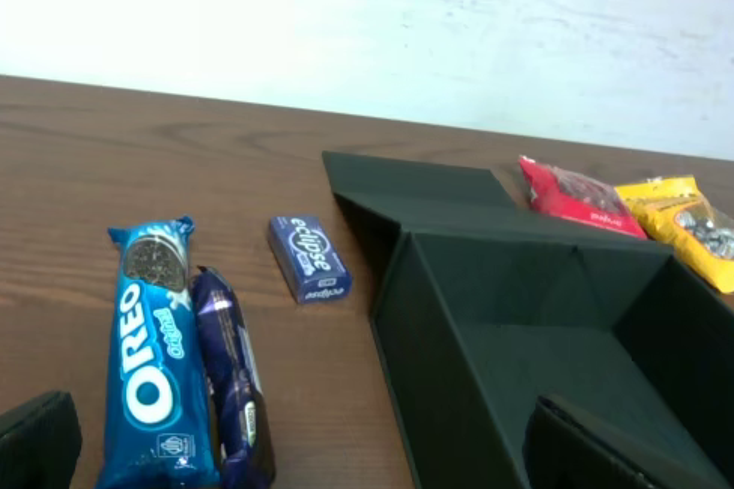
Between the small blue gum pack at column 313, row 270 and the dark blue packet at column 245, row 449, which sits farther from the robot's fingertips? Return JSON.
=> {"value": "small blue gum pack"}
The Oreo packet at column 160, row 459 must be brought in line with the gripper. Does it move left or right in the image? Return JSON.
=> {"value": "right"}
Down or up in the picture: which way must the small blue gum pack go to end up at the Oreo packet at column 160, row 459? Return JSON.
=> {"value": "down"}
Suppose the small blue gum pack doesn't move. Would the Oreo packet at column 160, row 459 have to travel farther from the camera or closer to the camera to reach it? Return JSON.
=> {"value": "farther"}
